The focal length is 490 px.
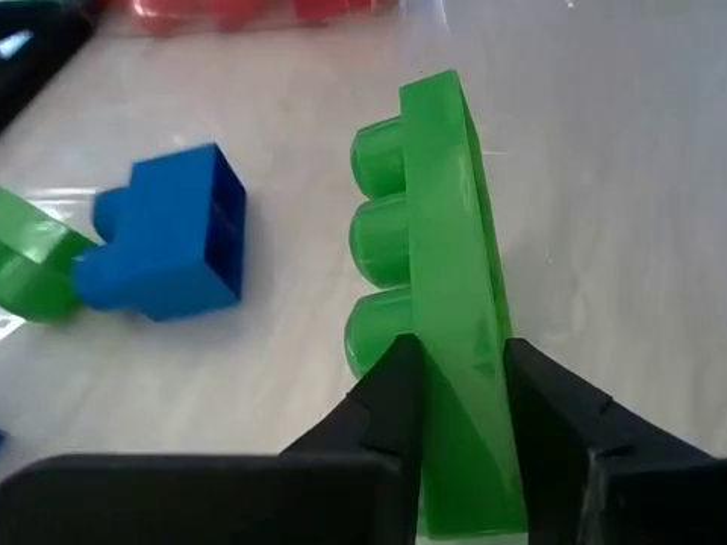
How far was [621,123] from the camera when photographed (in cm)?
20.9

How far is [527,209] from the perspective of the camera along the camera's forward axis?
19.6cm

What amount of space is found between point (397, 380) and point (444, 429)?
20 millimetres

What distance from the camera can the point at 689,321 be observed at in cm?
15.4

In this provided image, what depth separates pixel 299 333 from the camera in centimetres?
18.9

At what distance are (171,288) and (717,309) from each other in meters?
0.193

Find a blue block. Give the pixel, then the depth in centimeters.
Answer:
[162, 235], 18.9 centimeters

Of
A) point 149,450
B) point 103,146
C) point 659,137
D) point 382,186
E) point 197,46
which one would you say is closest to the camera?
point 382,186

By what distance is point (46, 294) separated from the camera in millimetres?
205

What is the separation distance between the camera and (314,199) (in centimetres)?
22.8

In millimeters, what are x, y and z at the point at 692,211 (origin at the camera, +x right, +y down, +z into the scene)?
(126, -23, 176)

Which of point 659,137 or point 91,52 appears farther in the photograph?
point 91,52

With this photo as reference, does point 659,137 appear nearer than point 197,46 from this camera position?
Yes

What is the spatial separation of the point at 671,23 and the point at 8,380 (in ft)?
1.148

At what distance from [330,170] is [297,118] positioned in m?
0.048

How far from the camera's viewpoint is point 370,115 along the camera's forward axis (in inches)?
9.92

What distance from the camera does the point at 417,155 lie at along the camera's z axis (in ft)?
0.438

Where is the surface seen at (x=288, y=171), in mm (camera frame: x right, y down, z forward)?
(-36, -49, 242)
